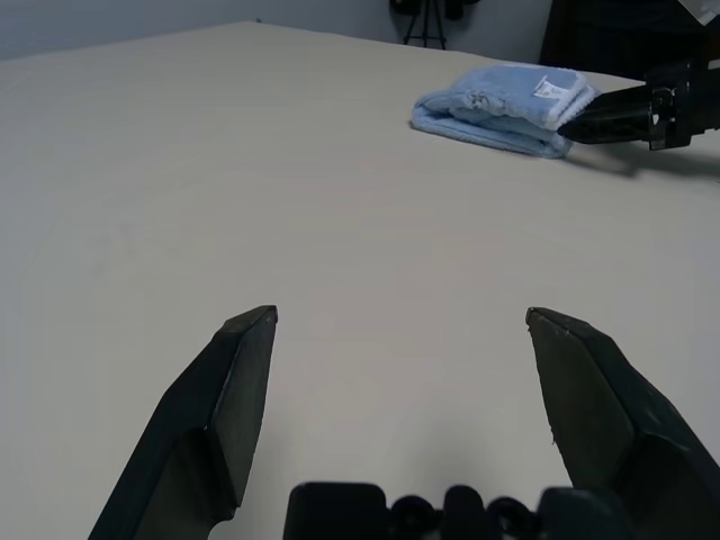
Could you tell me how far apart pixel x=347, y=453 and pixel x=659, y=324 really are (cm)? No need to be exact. about 18 centimeters
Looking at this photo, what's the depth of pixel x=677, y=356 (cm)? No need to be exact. about 22 centimeters
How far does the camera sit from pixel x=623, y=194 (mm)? about 362 millimeters
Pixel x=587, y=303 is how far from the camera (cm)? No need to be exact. about 25 centimeters
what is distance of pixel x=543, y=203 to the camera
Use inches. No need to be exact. about 14 inches
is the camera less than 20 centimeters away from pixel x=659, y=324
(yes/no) no
